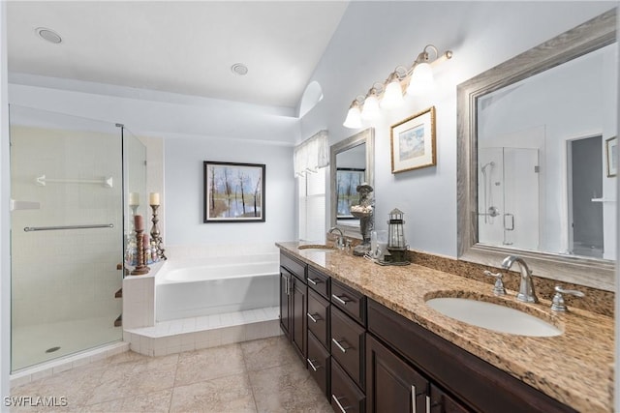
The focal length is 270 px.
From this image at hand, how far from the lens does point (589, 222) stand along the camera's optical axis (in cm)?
88

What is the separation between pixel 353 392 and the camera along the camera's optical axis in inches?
50.4

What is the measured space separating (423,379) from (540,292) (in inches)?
21.9

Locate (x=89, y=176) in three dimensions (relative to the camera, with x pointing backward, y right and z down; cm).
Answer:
(-268, -220, -30)

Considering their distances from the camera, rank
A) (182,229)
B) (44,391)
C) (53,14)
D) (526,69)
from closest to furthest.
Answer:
(526,69) → (44,391) → (53,14) → (182,229)

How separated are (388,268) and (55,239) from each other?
122 inches

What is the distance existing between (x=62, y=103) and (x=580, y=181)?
4.31 m

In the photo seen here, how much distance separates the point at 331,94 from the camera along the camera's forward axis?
8.96 feet

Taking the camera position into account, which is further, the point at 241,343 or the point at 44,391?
the point at 241,343

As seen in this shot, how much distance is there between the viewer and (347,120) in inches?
83.3

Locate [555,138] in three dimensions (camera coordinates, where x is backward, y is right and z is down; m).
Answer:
(-0.97, 0.89, -0.24)

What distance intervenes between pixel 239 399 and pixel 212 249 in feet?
7.21

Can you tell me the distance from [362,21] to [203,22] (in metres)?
1.44

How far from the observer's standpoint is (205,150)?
370cm

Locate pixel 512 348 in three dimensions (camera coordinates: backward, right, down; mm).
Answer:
(-640, 483, 339)

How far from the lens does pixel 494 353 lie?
621 mm

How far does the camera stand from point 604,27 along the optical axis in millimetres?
831

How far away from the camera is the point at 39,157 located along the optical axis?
248 centimetres

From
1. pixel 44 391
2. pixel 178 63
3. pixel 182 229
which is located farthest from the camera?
pixel 182 229

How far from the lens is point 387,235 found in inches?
71.0

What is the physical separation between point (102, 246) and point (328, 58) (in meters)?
3.01

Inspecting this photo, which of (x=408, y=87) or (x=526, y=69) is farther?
(x=408, y=87)
